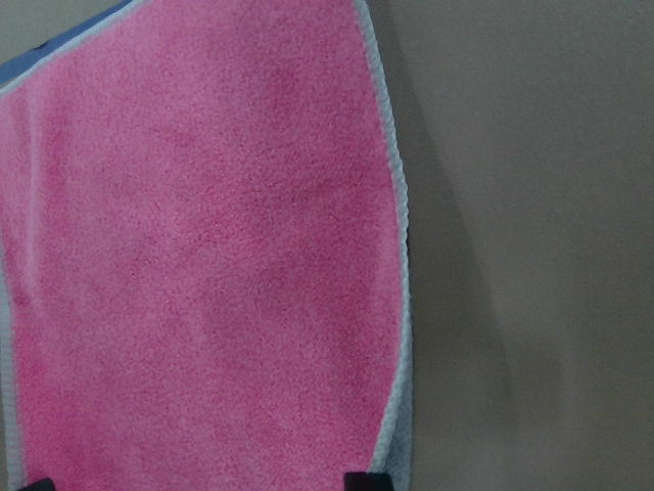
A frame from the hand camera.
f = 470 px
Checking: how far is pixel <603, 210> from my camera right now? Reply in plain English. About 15.3 centimeters from the camera.
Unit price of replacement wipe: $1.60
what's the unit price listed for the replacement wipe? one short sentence The replacement wipe is listed at $1.60 each.
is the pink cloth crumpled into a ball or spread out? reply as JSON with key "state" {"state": "spread out"}
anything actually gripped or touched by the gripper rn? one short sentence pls I can't tell for sure, as only dark tips show at the bottom edge, right by the pink cloth.
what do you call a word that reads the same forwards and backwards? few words a palindrome
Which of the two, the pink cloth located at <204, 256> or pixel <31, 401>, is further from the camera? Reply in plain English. Pixel <31, 401> is farther.
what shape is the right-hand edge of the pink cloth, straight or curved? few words gently curved
